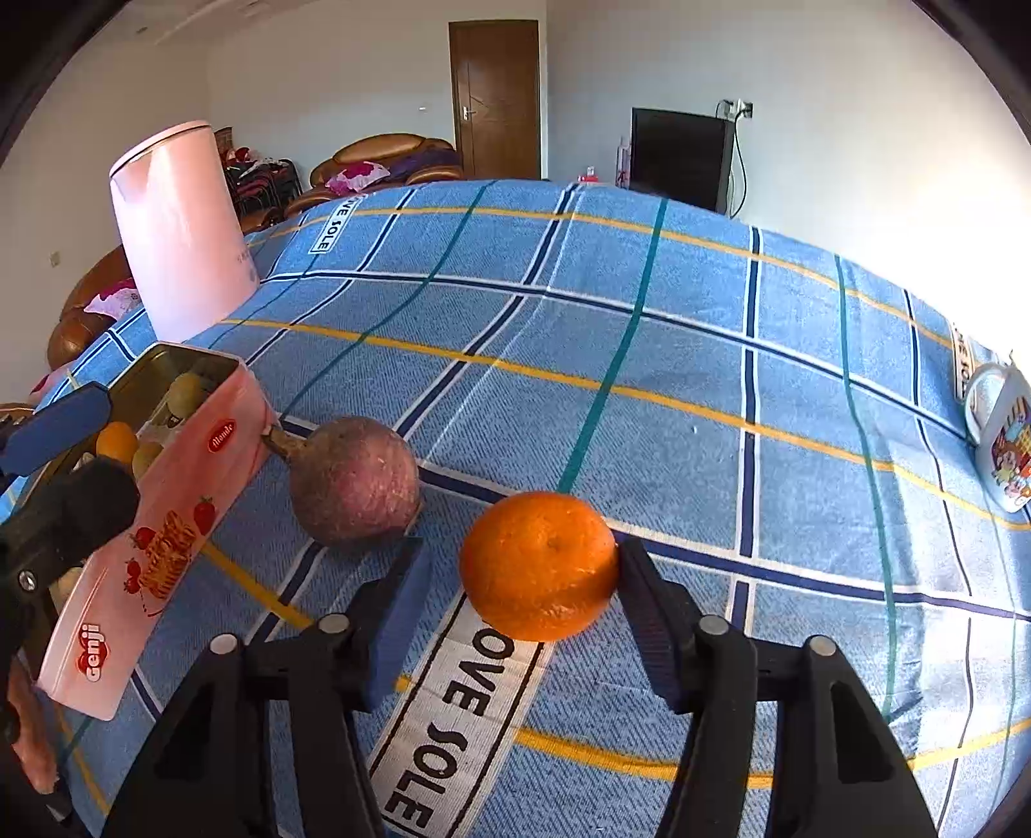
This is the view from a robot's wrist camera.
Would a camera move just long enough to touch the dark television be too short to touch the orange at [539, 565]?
no

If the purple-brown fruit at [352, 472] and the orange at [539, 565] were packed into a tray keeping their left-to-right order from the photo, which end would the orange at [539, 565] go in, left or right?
right

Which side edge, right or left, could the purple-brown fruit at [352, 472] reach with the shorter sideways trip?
left

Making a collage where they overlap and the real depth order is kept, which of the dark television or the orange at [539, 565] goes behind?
the dark television

